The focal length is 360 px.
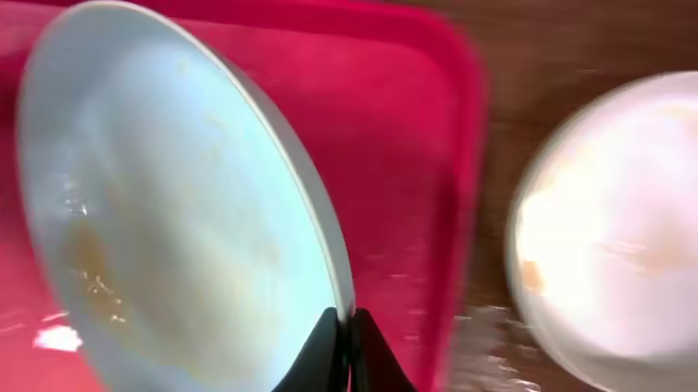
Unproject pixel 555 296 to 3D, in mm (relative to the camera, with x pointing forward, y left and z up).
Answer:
(216, -129, -63)

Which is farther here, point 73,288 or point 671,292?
point 671,292

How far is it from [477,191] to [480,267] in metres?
0.047

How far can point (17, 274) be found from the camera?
0.720ft

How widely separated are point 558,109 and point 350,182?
13.4 cm

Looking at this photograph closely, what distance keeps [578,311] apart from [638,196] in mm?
79

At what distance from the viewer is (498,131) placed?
8.41 inches

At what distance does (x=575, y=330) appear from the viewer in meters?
0.217

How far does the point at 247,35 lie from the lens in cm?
20.9

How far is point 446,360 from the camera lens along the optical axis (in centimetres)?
22.2

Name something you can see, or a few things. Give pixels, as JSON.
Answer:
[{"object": "plate", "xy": [175, 218]}]

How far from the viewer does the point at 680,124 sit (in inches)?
7.97

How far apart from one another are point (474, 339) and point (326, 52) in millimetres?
198

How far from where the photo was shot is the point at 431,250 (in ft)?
0.710

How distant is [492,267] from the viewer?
218mm

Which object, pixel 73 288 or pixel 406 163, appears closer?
pixel 73 288

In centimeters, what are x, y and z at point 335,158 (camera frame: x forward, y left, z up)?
(21.3, 0.6, 2.2)
